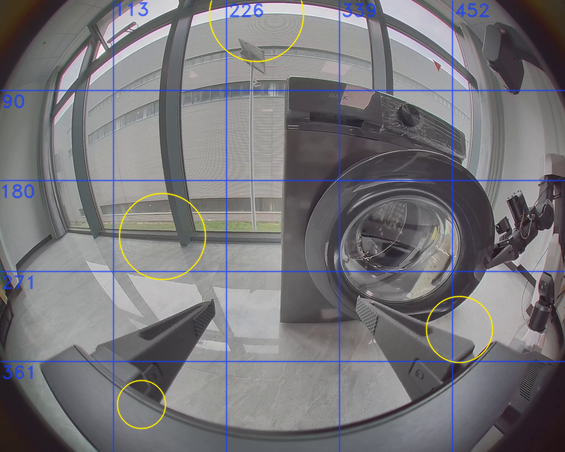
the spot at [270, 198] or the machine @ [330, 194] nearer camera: the machine @ [330, 194]
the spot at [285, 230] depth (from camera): 39.6 centimeters
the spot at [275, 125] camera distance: 90.5 centimeters
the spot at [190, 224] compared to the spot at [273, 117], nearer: the spot at [273, 117]
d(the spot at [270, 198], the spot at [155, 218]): 110.6 centimeters
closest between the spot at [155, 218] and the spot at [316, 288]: the spot at [316, 288]
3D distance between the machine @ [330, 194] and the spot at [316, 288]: 32.9 centimeters
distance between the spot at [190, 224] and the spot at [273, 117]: 104.8 centimeters
